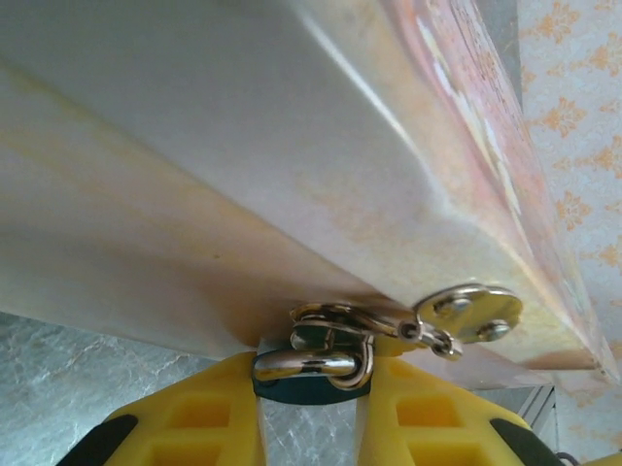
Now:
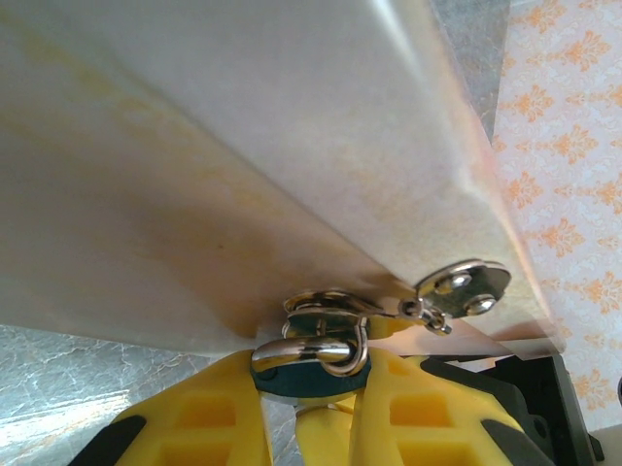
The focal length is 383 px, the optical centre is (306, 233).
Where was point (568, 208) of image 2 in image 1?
[619, 124]
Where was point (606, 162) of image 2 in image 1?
out of view
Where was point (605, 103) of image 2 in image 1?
out of view
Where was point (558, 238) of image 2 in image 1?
[614, 158]
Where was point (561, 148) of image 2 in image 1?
[598, 61]
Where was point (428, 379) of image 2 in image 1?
on the gripper
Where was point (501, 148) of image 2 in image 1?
[529, 79]
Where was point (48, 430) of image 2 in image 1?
hidden
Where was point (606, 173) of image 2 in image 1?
out of view
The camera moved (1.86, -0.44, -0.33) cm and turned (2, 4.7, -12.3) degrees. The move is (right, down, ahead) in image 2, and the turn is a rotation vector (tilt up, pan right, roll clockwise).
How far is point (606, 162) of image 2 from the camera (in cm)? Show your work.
In image 1: out of view, so can't triangulate
Depth ≈ 55.2 cm
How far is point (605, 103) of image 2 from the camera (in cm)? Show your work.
In image 1: out of view, so can't triangulate
Depth ≈ 55.7 cm
